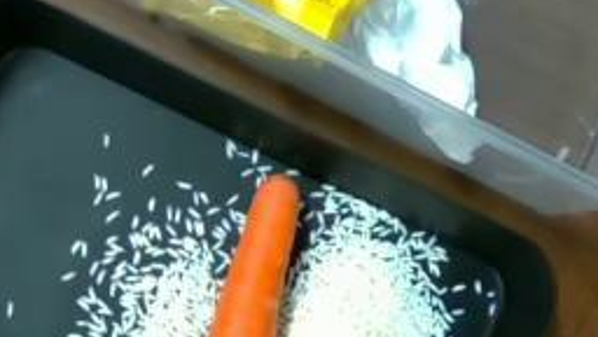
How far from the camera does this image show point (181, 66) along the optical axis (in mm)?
354

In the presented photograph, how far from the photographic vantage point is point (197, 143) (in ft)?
1.146

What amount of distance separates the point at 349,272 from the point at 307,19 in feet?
0.367

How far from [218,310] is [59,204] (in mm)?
85

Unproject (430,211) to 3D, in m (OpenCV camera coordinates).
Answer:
(0.060, 0.020, 0.340)

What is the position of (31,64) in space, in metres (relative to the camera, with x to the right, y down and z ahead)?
(-0.115, -0.044, 0.353)

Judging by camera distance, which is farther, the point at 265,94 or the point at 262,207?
the point at 265,94

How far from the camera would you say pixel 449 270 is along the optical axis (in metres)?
0.344

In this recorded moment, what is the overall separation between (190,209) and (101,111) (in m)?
0.058

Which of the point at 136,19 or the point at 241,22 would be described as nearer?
the point at 241,22

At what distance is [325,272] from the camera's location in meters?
0.340

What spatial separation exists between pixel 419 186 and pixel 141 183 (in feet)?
0.401

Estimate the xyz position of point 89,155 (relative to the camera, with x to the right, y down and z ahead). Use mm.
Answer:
(-90, -4, 347)

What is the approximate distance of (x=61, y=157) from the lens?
1.136ft

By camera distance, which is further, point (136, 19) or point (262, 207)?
point (136, 19)

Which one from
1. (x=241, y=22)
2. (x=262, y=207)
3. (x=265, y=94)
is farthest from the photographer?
(x=265, y=94)

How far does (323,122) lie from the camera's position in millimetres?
354

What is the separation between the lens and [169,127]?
0.350m

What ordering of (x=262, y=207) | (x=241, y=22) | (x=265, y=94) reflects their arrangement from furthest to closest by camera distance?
(x=265, y=94) → (x=262, y=207) → (x=241, y=22)

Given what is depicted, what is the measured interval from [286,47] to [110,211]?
116mm

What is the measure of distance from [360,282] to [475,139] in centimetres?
9.8

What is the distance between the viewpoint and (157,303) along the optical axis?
335 mm

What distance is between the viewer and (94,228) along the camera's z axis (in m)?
0.341
